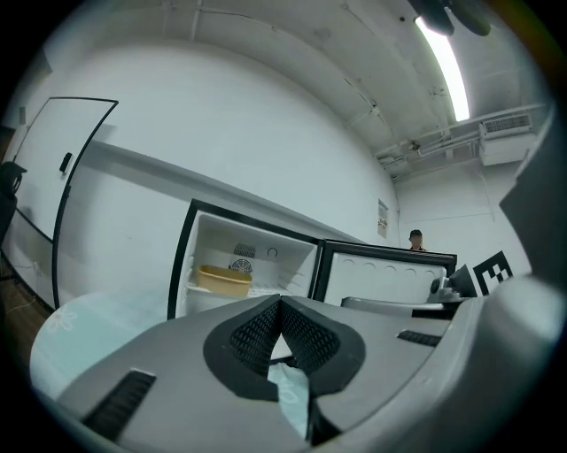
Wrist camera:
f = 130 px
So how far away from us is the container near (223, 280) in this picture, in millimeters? I'd say 329 millimeters.
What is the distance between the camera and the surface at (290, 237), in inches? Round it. The camera is 16 inches from the surface at (290, 237).
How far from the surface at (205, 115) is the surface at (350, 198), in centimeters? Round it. Around 153 centimeters.
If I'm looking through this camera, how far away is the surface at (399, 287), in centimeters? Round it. Roughly 28 centimeters.
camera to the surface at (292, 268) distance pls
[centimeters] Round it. The depth is 52 centimeters.
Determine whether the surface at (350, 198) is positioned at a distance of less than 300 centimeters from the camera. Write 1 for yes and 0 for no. 1
